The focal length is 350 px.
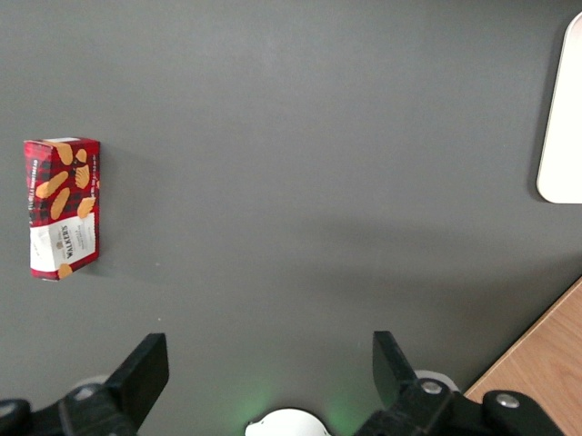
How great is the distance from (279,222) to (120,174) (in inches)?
10.97

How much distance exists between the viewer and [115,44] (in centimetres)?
53.0

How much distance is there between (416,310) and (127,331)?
1.771 feet

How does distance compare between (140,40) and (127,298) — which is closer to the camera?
(140,40)

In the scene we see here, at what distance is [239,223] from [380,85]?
30.8 centimetres

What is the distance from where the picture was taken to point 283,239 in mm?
594

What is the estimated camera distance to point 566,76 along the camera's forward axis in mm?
487

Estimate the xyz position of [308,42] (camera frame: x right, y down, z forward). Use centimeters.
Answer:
(2.2, -26.1, 50.7)

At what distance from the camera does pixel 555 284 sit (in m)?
0.576

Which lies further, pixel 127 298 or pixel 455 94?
pixel 127 298

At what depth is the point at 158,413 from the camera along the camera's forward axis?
72.6cm

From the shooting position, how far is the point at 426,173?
1.784 feet

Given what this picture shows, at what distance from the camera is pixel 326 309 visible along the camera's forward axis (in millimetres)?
625

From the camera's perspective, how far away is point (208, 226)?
1.969 ft

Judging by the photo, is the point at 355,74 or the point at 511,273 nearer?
the point at 355,74

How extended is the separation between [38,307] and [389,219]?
678 millimetres

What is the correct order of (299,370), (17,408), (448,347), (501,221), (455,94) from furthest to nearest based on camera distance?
1. (299,370)
2. (448,347)
3. (501,221)
4. (455,94)
5. (17,408)

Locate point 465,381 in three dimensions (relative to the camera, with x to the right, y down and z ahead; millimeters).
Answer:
(314, 290, 642)

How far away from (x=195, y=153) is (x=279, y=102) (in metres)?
0.159

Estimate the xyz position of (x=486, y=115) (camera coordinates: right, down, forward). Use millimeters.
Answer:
(281, -157, 513)

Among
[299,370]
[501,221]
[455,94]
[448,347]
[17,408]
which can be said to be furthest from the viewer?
[299,370]

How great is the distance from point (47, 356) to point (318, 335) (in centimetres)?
55.1

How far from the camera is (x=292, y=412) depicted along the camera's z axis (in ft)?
2.234
